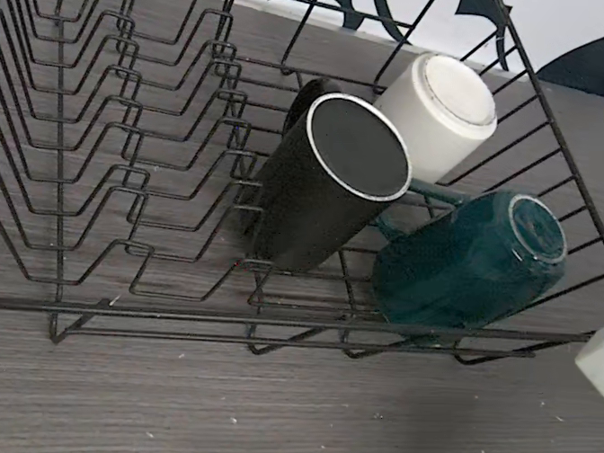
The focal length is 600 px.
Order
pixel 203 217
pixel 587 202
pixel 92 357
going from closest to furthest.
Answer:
pixel 92 357 < pixel 203 217 < pixel 587 202

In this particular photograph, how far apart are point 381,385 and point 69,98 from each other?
32.6cm

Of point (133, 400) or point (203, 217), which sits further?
point (203, 217)

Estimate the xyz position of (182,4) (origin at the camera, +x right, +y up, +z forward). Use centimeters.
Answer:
(-12.1, 20.6, 59.0)

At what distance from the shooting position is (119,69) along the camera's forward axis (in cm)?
45.7

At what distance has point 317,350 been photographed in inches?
18.77

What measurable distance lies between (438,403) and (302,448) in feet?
0.43

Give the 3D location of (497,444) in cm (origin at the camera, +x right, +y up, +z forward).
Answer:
(14.4, -16.0, 52.4)

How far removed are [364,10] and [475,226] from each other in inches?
14.78

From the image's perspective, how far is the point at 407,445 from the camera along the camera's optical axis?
1.570ft

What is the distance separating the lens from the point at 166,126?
502 millimetres

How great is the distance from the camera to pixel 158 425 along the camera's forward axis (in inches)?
15.01

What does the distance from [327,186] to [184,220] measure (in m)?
0.13

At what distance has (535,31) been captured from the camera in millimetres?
820

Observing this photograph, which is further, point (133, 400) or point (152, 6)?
point (152, 6)

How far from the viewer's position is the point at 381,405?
0.48m

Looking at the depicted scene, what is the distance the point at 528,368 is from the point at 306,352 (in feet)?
0.71

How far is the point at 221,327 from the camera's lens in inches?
17.33

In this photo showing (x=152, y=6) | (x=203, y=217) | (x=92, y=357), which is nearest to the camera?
(x=92, y=357)

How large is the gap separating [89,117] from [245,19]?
0.738 ft

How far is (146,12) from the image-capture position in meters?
0.56

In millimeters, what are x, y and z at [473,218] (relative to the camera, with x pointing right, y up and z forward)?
(105, 4, 440)
